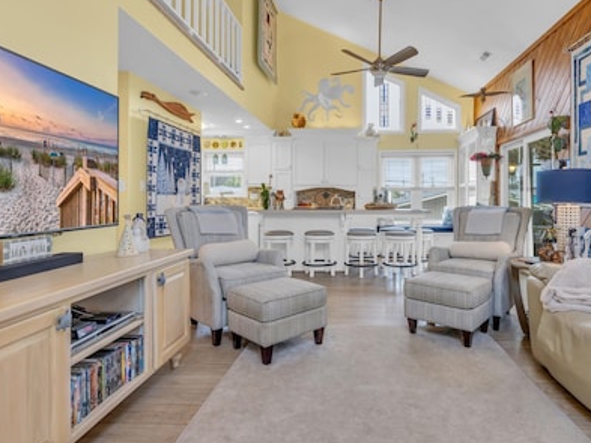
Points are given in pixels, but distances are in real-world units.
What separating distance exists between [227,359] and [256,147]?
16.6 ft

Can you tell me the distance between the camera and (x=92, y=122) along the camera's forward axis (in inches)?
94.9

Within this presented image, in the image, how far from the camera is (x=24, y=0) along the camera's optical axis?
195 centimetres

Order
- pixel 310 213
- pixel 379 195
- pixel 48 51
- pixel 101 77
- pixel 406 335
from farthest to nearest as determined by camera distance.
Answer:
pixel 379 195
pixel 310 213
pixel 406 335
pixel 101 77
pixel 48 51

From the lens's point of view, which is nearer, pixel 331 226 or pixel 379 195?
pixel 331 226

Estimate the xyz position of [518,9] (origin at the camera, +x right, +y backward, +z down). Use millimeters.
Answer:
(2401, -3822, -2284)

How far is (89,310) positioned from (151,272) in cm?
39

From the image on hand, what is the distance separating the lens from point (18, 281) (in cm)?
176

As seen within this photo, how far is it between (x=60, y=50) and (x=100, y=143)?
1.74 ft

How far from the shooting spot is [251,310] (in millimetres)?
2734

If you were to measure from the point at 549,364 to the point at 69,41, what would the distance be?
3.24 metres

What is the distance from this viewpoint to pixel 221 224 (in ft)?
11.5

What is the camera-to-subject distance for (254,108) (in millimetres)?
5852

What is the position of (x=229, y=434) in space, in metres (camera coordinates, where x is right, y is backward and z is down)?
(-0.28, -1.94, 0.97)

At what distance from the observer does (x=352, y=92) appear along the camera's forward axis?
722 centimetres

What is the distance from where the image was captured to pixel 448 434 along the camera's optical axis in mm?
1811

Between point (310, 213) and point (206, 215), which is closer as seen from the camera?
point (206, 215)

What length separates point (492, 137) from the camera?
222 inches

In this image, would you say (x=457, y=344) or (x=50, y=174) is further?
(x=457, y=344)

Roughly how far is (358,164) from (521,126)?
288cm

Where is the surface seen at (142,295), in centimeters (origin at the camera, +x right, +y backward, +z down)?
(-79, -226, 38)

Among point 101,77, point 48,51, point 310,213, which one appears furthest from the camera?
point 310,213

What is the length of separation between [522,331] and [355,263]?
304cm
